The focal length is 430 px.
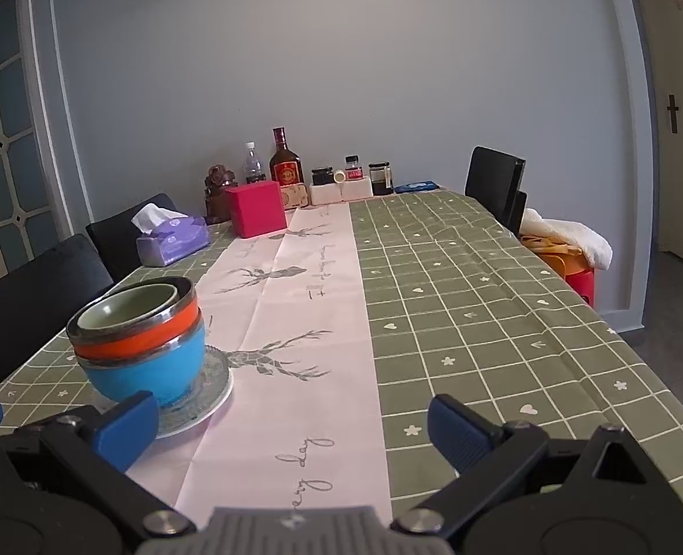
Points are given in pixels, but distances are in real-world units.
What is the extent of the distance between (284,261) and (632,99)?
56.03 inches

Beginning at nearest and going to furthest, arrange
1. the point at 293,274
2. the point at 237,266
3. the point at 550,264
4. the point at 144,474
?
the point at 144,474 < the point at 293,274 < the point at 237,266 < the point at 550,264

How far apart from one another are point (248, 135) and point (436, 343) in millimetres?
1108

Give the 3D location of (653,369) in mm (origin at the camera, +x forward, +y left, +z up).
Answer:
(1395, -1274, -348)

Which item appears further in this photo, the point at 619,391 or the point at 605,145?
the point at 605,145

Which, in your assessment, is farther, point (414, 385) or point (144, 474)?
point (414, 385)

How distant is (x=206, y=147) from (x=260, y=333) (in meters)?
1.02

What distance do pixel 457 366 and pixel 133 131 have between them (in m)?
1.38

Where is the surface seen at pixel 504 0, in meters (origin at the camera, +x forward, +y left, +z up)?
(1.180, -0.575, 0.931)

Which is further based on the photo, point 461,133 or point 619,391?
point 461,133

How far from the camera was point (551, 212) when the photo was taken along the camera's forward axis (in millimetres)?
1422

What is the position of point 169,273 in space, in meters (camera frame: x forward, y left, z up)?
(0.849, 0.355, 0.010)

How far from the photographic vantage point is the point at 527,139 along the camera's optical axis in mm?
1341

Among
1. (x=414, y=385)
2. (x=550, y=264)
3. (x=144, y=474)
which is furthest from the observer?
(x=550, y=264)

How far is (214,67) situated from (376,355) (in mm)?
1209

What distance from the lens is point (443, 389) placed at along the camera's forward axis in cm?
37.9

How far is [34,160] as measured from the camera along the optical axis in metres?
1.49

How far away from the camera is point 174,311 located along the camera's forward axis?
33.9cm

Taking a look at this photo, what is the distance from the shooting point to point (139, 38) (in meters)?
1.22

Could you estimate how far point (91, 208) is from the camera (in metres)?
1.43

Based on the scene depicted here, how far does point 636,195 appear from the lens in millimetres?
1367

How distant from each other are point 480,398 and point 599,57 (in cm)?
149.6

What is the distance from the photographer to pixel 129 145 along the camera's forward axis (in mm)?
1353
